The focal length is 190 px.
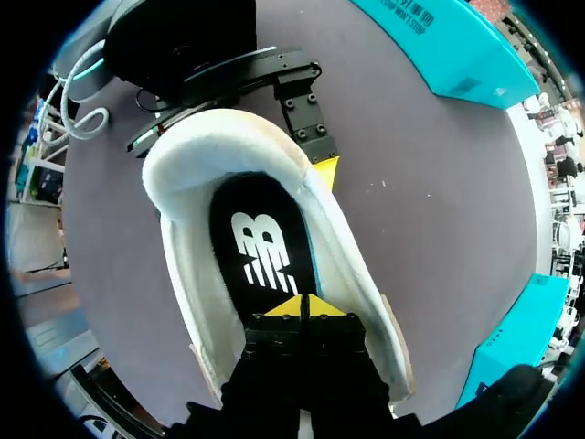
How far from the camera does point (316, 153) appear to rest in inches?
4.04

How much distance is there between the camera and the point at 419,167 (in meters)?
0.166

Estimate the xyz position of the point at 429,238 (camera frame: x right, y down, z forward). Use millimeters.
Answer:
(125, 14, 166)

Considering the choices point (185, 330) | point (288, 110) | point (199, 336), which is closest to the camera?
point (199, 336)

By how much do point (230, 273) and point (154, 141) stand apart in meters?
0.096

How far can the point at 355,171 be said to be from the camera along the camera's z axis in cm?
16.0

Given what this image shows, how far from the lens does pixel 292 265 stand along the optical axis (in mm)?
112

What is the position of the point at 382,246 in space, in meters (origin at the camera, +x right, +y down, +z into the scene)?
(0.068, 0.019, 0.162)

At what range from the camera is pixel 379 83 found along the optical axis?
164mm

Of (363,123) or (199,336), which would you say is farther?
(363,123)

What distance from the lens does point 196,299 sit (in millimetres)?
73

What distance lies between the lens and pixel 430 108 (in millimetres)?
169

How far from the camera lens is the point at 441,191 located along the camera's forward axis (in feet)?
0.552

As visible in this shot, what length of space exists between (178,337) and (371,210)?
233 millimetres

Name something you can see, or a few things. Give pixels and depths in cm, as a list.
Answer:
- black insole (260, 239): 11.0 cm

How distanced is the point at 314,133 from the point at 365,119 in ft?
0.305

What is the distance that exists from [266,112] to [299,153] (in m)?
0.129
